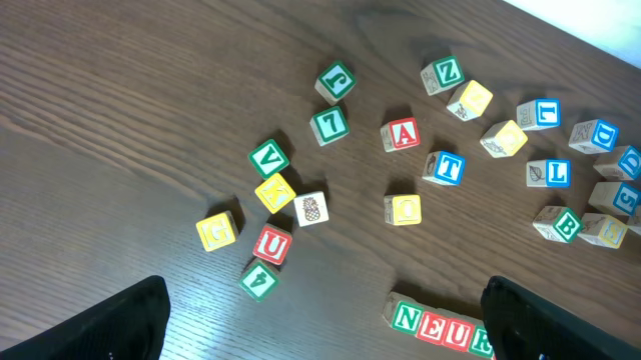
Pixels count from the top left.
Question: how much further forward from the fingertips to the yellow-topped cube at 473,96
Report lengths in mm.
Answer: Estimated 285 millimetres.

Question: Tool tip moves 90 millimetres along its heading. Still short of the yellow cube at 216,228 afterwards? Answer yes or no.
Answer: Yes.

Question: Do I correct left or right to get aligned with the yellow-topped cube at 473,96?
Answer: For the yellow-topped cube at 473,96, it's right.

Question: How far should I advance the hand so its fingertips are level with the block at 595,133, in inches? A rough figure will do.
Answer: Around 11 inches forward.

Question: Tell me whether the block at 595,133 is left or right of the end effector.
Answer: For the block at 595,133, it's right.

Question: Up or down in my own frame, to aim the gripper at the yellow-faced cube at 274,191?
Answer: Move down.

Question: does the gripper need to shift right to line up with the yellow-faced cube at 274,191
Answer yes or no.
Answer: No.

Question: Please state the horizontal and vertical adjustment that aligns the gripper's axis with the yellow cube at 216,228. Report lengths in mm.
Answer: Go 102 millimetres left and 107 millimetres down.

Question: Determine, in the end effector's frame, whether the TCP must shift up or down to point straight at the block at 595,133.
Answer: Go down.

